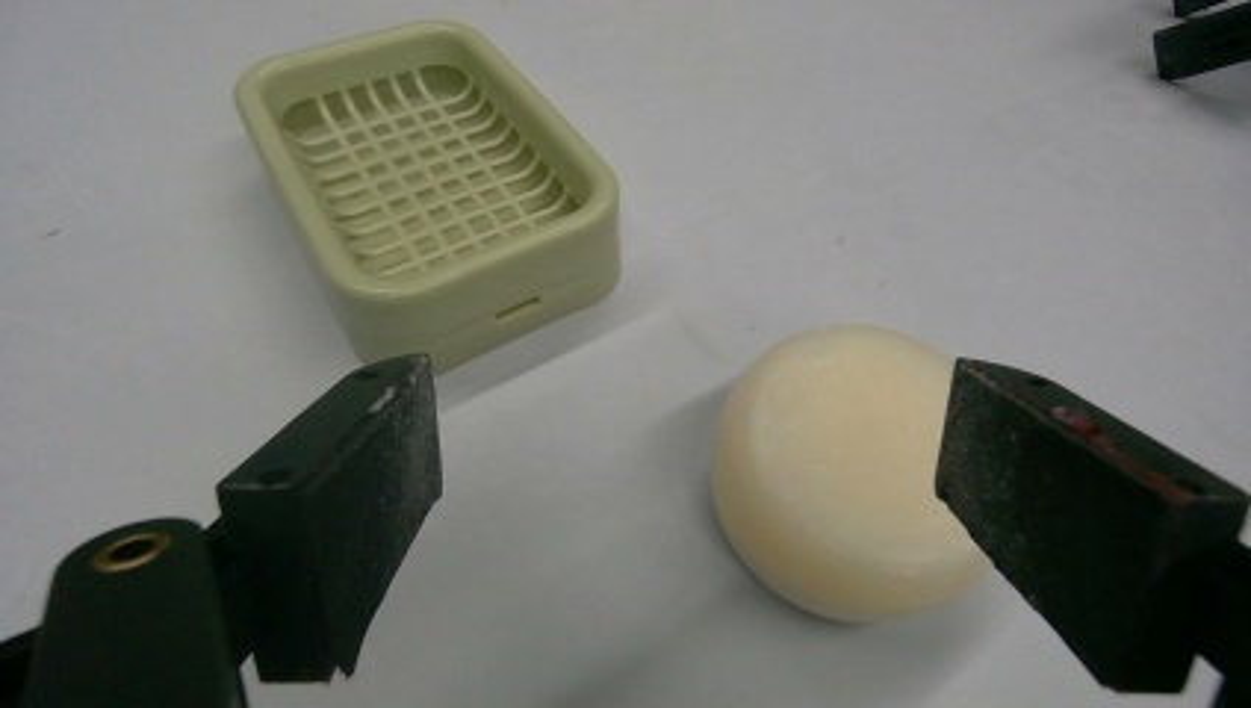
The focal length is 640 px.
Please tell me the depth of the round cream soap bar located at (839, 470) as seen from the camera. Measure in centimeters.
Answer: 13.5 cm
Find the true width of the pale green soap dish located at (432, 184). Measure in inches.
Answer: 3.3 in
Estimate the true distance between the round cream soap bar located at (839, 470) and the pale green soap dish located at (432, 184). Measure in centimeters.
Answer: 14.7 cm
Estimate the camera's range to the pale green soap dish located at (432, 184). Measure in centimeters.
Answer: 20.1 cm
